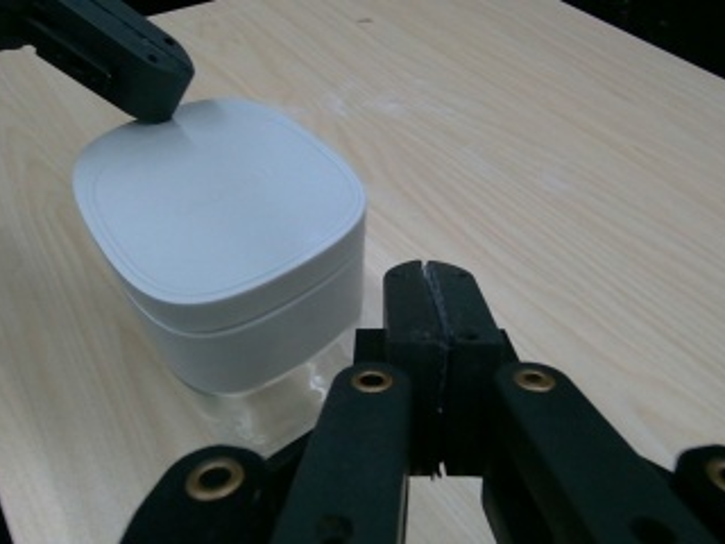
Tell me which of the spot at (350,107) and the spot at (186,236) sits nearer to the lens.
The spot at (186,236) is nearer the lens.
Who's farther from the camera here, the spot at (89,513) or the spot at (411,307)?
The spot at (89,513), it's more distant.
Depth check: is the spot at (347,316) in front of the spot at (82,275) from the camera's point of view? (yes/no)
Yes.
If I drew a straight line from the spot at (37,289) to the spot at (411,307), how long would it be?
That's roughly 10 inches.
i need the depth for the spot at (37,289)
About 10 inches from the camera.
